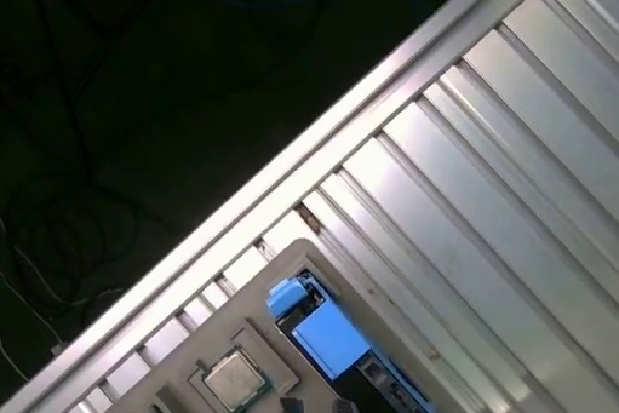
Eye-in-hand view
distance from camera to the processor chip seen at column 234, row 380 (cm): 33.4
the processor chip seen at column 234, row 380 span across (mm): 35
